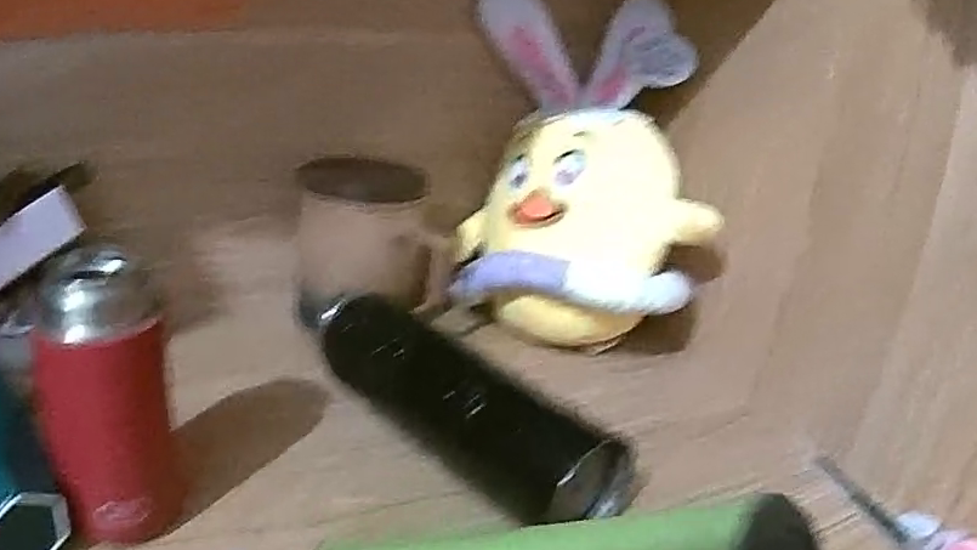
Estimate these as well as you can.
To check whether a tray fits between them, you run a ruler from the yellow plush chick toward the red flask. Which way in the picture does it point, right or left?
left

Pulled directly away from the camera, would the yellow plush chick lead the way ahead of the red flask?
yes

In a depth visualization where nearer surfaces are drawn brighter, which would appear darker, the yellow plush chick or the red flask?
the yellow plush chick

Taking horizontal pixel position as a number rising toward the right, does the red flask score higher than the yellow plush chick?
no

